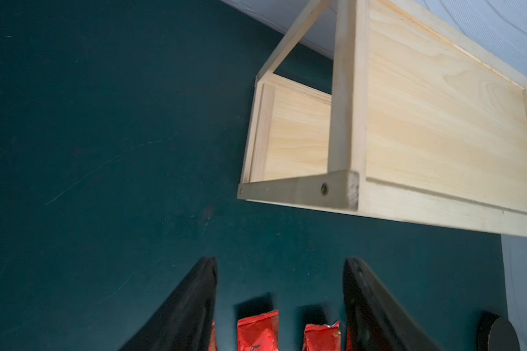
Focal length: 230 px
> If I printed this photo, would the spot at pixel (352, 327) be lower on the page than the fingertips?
Yes
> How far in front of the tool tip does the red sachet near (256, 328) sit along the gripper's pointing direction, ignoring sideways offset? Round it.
10 centimetres
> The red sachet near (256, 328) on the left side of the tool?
Yes
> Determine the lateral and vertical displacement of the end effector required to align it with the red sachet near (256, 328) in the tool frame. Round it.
Left by 3 centimetres / down by 24 centimetres
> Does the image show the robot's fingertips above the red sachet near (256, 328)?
Yes
